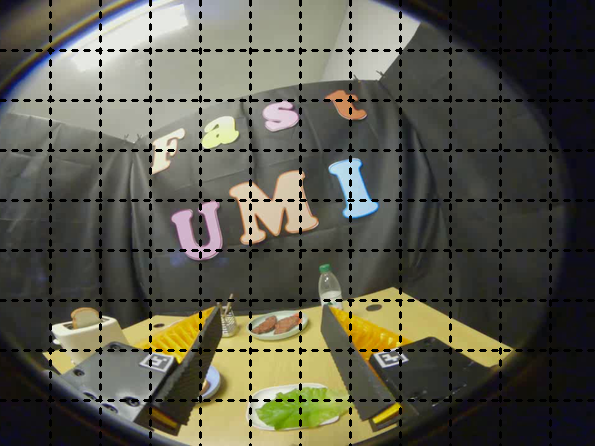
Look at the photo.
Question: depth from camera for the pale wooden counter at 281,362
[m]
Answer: 0.393 m.

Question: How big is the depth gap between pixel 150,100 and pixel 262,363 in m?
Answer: 0.644 m.

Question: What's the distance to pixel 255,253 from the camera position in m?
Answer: 0.958 m.

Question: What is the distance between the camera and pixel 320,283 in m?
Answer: 0.566 m.

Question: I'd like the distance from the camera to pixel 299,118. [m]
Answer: 1.045 m.

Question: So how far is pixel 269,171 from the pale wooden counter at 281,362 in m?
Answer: 0.943 m.

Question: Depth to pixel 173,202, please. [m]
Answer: 1.030 m.

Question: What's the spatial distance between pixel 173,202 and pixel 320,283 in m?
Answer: 0.976 m.

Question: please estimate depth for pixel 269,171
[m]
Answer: 1.011 m.

